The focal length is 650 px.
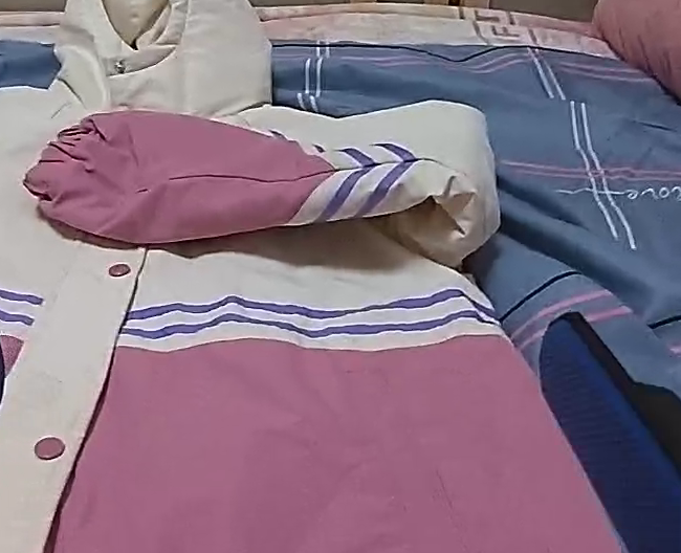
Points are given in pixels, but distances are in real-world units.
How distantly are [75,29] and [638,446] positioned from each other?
0.68m

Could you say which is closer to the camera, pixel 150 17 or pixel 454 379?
pixel 454 379

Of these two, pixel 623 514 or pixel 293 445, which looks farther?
pixel 293 445

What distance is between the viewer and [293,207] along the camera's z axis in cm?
40.0

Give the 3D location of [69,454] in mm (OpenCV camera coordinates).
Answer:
(-121, 87, 274)

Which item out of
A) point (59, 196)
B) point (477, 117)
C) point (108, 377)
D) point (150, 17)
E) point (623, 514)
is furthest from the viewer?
point (150, 17)

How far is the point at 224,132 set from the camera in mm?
454

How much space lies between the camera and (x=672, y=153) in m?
0.62

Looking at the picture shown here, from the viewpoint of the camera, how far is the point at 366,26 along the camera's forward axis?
3.087 ft

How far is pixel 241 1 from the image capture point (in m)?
0.62

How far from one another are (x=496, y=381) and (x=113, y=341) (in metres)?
0.21

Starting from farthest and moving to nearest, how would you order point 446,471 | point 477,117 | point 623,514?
point 477,117
point 446,471
point 623,514

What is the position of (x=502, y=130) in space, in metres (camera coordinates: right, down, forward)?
(0.169, -0.146, 0.642)

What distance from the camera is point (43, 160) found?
0.45m

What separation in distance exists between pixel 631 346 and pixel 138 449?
285 mm

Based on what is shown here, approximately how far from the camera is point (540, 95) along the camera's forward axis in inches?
28.58

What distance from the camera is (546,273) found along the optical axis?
412 millimetres

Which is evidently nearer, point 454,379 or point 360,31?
point 454,379

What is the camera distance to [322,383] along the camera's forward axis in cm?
33.0

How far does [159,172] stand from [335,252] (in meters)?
0.14

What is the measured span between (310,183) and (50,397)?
7.92 inches

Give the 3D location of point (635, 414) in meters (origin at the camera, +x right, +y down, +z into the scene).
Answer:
(0.044, 0.022, 0.088)

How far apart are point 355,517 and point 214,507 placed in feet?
0.19
